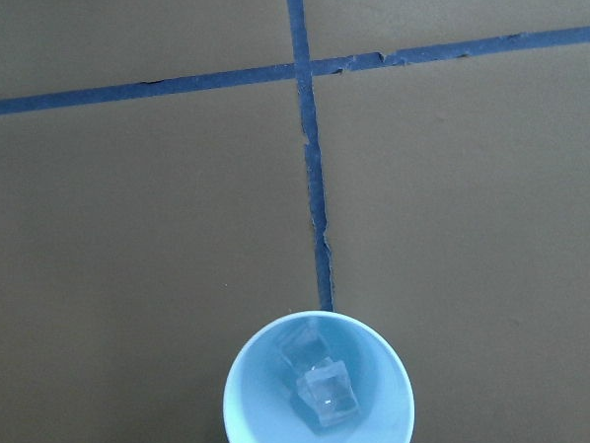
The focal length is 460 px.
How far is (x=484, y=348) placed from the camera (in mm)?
265

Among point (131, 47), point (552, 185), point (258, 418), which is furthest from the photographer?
point (131, 47)

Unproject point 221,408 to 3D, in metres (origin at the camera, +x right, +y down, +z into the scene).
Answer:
(-0.044, 0.111, 0.270)

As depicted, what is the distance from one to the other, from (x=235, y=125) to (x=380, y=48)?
0.333ft

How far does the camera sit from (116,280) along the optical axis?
28.0 cm

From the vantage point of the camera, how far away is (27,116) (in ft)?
0.954

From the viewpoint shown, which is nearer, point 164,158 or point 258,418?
point 258,418

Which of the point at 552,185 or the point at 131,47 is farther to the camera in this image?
the point at 131,47

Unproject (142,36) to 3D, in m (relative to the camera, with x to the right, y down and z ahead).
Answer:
(-0.098, -0.119, 0.291)

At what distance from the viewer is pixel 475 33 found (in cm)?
27.9

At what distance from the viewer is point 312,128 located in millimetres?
280

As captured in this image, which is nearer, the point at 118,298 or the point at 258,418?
the point at 258,418

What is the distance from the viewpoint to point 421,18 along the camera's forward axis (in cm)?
28.1

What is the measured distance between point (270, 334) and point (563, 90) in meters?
0.226

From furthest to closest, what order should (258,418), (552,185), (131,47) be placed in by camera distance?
(131,47)
(552,185)
(258,418)

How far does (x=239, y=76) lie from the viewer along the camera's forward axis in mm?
285

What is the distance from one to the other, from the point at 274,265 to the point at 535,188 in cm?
16.1

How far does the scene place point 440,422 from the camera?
263 mm

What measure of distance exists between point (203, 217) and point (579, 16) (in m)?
0.259

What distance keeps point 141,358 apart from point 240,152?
139mm

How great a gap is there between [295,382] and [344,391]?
2.8 cm

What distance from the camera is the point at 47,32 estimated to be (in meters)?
0.295

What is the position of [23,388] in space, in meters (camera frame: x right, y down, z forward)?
(-0.167, 0.102, 0.278)
